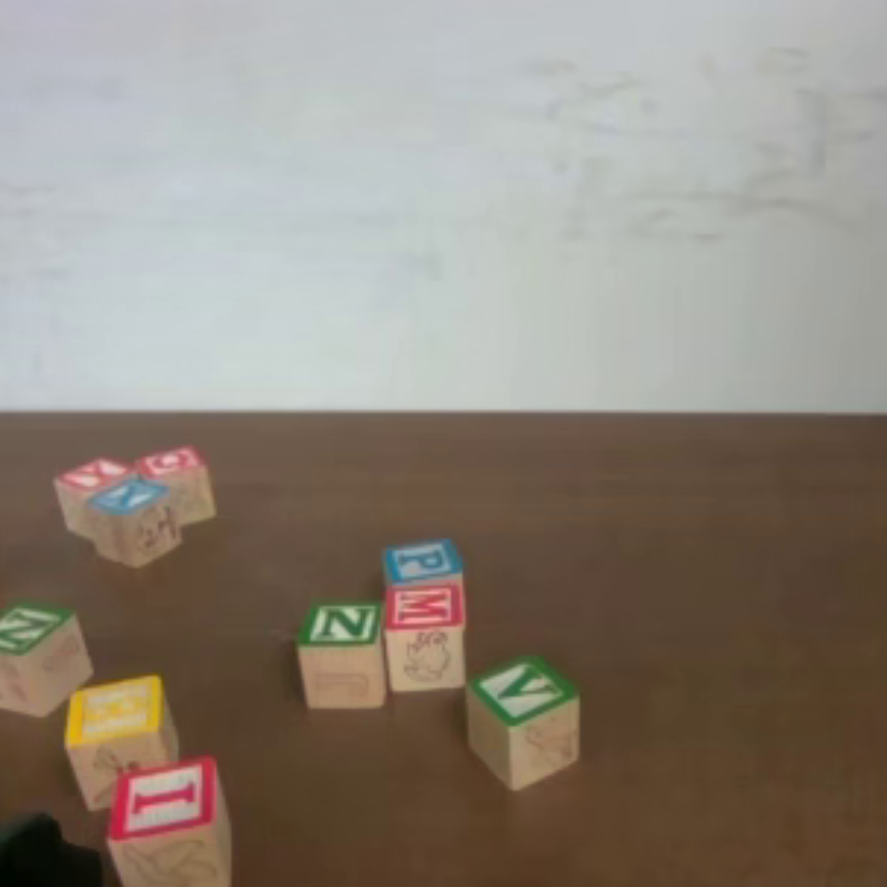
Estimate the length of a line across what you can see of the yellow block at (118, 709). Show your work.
Actual size ≈ 3.1 cm
Opposite edges: (69, 719), (162, 702)
Size in pixels = √((162 − 69)² + (719 − 702)²) = 95 px
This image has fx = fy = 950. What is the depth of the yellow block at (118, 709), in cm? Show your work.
Depth = focal length × actual size / size in pixels = 950 × 3.1 / 95 = 31.0 cm
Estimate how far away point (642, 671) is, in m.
0.395
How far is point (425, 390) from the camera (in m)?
0.632
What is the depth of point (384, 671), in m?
0.386
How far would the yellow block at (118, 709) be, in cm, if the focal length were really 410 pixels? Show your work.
Depth = focal length × actual size / size in pixels = 410 × 3.1 / 95 = 13.4 cm
